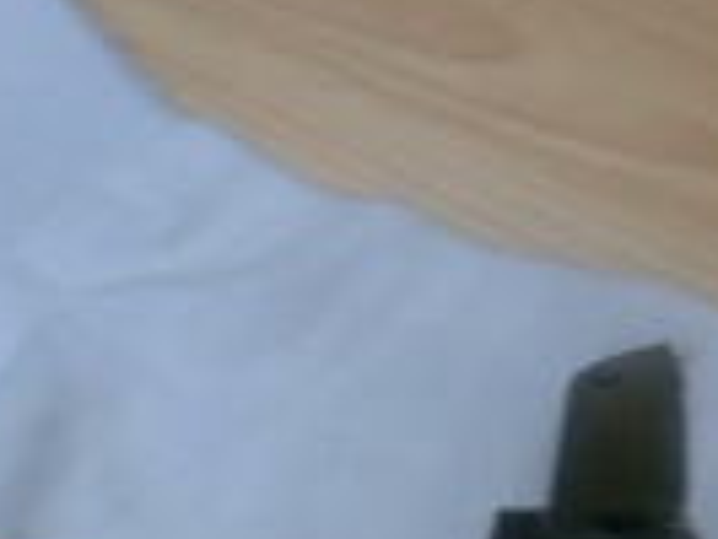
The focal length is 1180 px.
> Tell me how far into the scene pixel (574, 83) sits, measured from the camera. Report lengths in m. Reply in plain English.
0.228 meters.
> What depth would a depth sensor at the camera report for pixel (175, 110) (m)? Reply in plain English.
0.236 meters from the camera.
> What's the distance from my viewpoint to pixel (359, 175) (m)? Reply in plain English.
Close to 0.224 meters.
